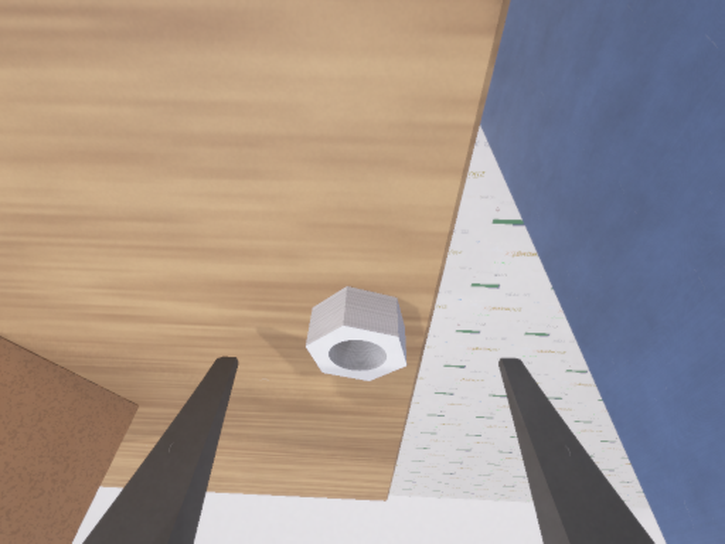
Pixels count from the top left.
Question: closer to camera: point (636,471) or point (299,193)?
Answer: point (299,193)

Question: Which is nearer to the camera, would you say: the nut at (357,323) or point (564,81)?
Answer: the nut at (357,323)

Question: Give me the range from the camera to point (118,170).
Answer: roughly 9.5 centimeters

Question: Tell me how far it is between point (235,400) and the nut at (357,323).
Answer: roughly 11.9 centimeters

